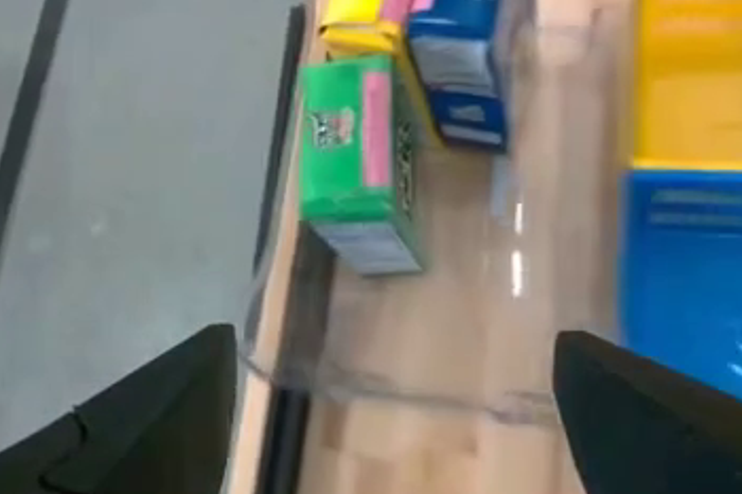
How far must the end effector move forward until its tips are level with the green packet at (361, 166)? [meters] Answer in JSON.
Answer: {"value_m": 0.187}
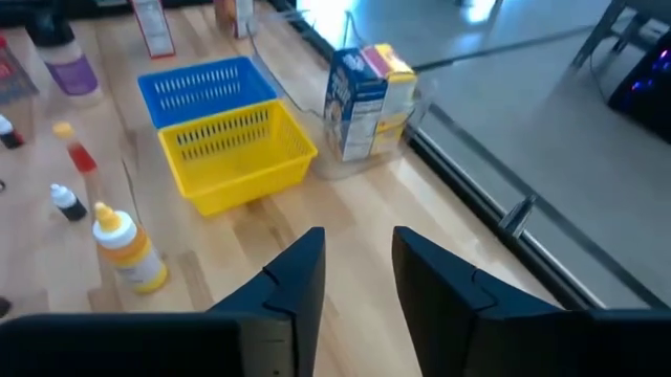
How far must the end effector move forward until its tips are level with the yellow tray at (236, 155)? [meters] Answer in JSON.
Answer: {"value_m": 0.336}
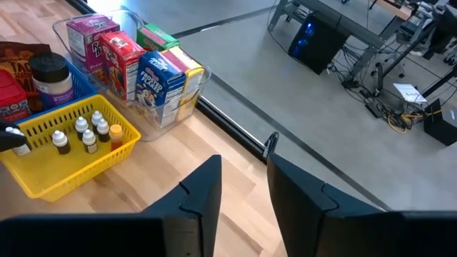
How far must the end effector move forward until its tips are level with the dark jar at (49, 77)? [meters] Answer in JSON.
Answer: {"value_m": 0.229}
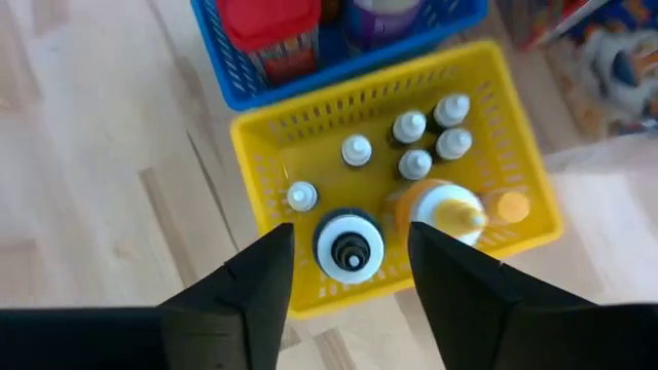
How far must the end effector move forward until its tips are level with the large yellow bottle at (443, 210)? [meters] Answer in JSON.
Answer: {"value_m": 0.022}
